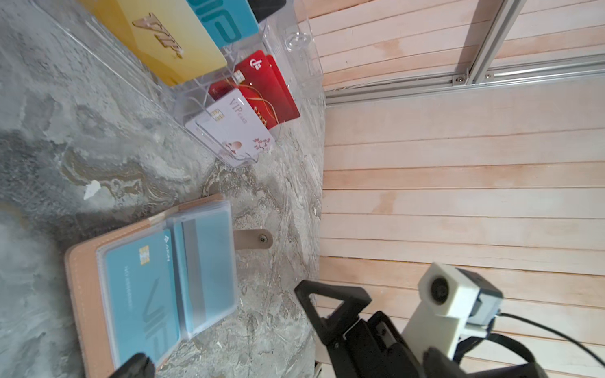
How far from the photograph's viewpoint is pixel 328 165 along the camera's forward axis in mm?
849

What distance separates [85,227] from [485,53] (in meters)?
0.767

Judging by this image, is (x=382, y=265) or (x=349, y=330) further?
(x=382, y=265)

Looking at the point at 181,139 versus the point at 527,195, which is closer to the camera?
the point at 181,139

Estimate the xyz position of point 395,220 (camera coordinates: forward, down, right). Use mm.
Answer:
(775, 85, 254)

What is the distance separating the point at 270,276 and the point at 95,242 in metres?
0.295

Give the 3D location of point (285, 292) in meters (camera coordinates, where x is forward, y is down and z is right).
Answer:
(0.476, 0.173, -0.031)

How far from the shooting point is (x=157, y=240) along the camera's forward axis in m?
0.186

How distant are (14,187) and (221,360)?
24.3 cm

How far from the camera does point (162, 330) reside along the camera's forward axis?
188 millimetres

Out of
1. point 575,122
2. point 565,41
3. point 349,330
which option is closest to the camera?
point 349,330

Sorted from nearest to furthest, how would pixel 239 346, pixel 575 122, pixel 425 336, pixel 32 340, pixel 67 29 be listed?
pixel 32 340, pixel 67 29, pixel 425 336, pixel 239 346, pixel 575 122

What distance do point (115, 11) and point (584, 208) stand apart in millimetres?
923

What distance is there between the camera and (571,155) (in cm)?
69.5

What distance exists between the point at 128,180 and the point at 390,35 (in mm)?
646

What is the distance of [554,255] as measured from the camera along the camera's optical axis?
0.671m

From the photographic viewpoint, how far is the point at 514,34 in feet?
2.109

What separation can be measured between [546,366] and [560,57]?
26.22 inches

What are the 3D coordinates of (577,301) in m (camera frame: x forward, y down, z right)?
(0.646, 0.239, 0.620)

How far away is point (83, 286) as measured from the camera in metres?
0.133

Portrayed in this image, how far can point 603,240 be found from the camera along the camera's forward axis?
2.145 feet

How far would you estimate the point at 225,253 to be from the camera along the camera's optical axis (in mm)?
245
